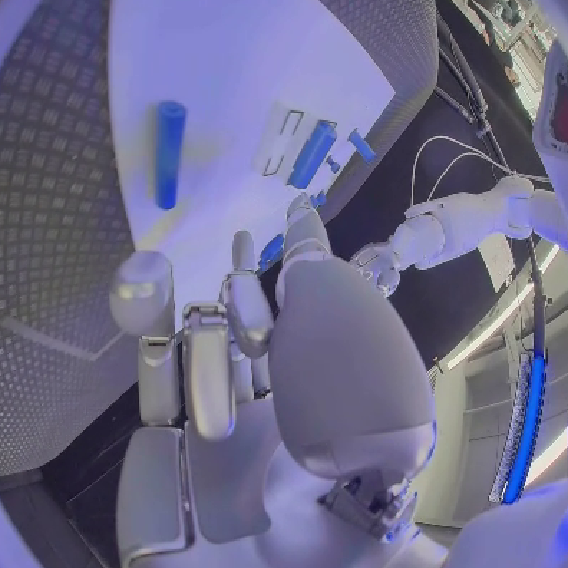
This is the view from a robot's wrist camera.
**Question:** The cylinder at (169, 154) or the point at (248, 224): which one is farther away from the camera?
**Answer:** The point at (248, 224).

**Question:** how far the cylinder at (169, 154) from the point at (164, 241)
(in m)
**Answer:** About 0.082m.

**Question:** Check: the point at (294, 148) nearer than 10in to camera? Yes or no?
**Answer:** Yes.

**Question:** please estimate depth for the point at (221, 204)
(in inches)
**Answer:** About 6.7in.

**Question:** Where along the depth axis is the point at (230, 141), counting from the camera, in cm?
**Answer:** About 12.1cm.

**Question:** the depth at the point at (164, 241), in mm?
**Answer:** About 143mm.

